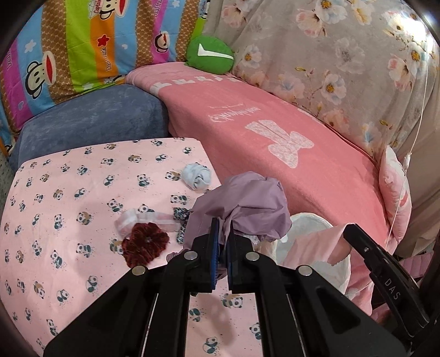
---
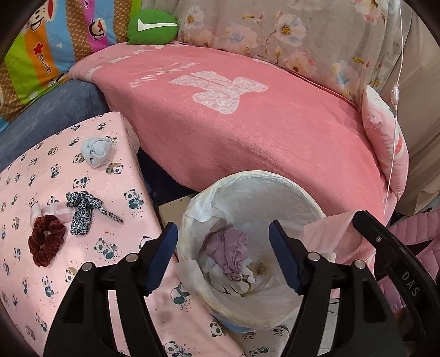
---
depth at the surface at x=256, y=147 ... 304 millimeters.
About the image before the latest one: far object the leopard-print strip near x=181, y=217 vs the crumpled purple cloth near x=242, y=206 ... The leopard-print strip.
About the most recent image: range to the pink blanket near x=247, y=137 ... 307 millimeters.
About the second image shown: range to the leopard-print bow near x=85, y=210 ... 185 millimeters.
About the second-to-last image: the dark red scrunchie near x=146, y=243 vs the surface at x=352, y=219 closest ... The dark red scrunchie near x=146, y=243.
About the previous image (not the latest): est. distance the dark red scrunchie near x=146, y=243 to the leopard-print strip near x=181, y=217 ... 80 millimeters.
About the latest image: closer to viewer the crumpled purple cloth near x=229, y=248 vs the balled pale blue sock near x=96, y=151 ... The balled pale blue sock.
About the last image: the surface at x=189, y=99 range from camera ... 340 millimeters.
